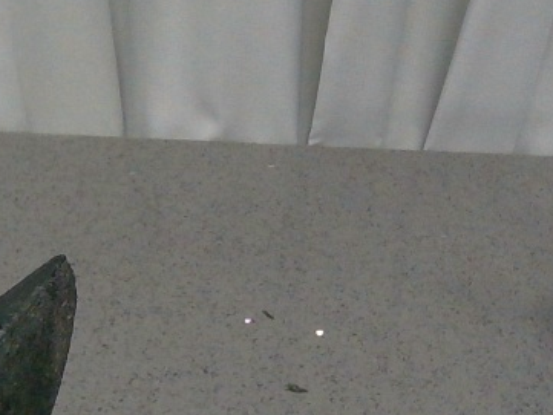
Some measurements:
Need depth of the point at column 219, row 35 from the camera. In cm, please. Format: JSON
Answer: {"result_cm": 59.0}
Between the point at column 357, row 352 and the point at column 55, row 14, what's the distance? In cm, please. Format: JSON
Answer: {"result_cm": 41.3}
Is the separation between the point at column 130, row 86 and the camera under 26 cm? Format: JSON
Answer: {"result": false}
